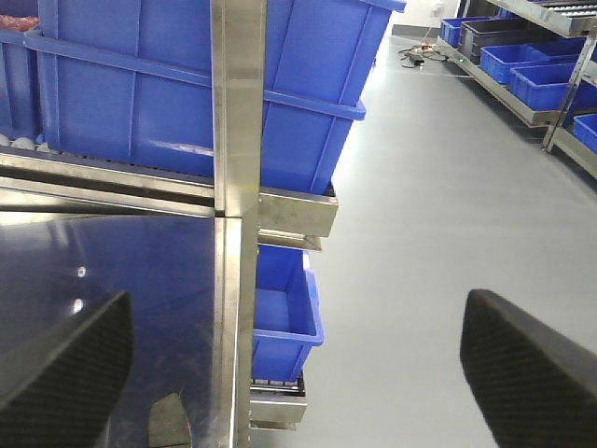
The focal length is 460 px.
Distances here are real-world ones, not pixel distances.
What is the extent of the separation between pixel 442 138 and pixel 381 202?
3.068 feet

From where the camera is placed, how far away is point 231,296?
54.0 cm

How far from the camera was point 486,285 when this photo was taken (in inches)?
71.40

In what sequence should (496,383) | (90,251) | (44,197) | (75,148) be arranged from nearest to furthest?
1. (496,383)
2. (90,251)
3. (44,197)
4. (75,148)

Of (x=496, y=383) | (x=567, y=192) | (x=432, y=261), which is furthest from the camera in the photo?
(x=567, y=192)

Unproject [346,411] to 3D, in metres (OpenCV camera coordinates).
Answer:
(0.142, 0.580, 1.334)

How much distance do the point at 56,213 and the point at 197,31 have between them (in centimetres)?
31.4

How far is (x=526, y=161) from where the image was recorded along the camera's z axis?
274.5 centimetres

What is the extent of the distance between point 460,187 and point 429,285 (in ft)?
2.770

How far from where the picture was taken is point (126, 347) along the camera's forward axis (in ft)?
0.370

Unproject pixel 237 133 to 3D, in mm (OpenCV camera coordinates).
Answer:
(-78, -98, 597)

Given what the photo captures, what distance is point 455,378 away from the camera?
1.454 metres

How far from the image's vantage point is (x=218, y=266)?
22.85 inches

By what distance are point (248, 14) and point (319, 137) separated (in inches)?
9.70

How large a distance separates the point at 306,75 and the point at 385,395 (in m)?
1.074

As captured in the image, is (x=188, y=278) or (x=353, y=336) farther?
(x=353, y=336)

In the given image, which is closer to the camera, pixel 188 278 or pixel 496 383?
pixel 496 383

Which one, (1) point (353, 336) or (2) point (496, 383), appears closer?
(2) point (496, 383)

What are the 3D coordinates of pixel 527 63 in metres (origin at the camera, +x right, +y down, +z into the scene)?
(1.539, -0.983, 3.102)

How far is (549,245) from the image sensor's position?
2.067 metres

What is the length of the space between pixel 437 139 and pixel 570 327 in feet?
4.985

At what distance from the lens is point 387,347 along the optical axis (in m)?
1.529

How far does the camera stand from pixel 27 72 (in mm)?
662
